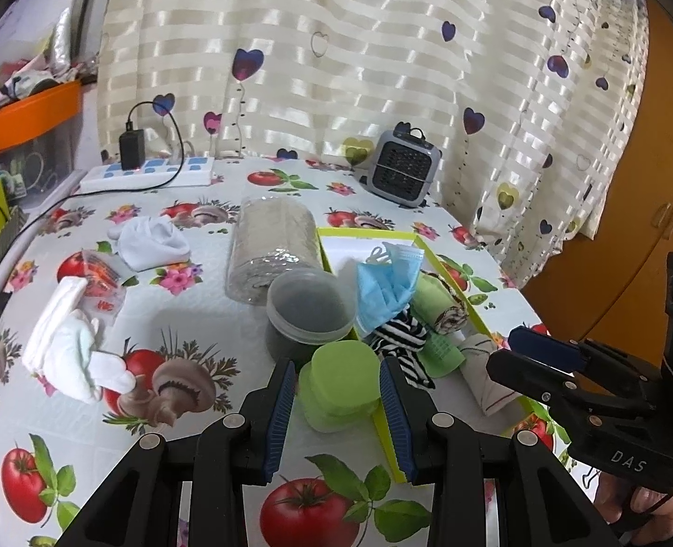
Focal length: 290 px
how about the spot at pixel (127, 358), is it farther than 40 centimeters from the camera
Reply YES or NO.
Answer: NO
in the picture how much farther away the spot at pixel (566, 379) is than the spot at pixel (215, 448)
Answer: Around 3.8 centimeters
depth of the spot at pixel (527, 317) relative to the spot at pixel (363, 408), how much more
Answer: Around 19.9 centimeters
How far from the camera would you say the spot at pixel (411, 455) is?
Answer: Around 6.5 centimeters
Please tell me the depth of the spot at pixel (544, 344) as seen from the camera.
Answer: Around 14.9 centimeters
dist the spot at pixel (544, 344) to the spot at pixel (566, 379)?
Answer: Around 5.7 centimeters
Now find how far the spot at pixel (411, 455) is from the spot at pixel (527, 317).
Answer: Around 40.6 centimeters
